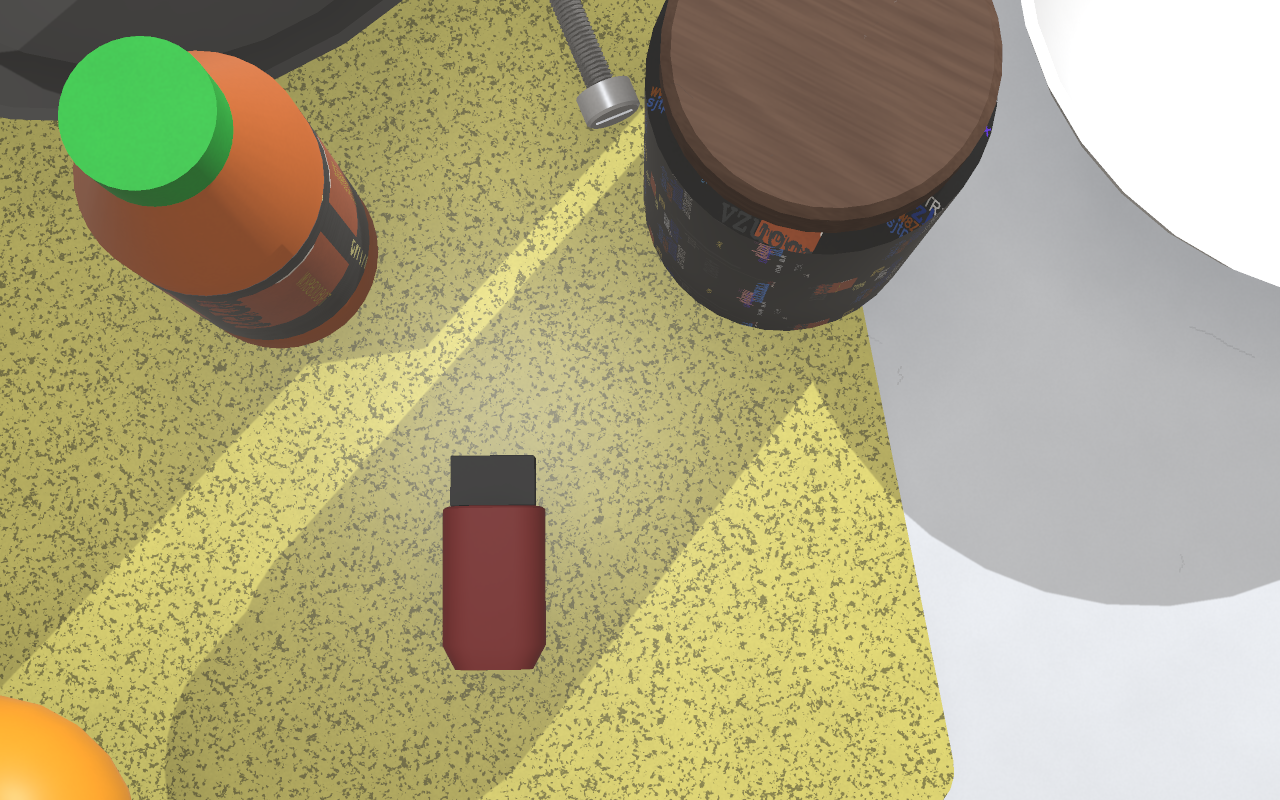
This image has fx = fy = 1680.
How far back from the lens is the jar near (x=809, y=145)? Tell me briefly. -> About 0.324 m from the camera.
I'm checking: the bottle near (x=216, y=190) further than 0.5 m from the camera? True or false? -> false
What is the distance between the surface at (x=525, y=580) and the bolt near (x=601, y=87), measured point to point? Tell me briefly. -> approx 0.128 m
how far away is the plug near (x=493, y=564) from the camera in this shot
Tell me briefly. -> The depth is 0.421 m.
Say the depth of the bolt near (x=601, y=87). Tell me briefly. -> Maybe 0.436 m.
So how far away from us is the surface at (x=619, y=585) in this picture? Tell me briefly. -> About 0.436 m from the camera.
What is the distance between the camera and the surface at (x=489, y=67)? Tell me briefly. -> Maybe 0.453 m.
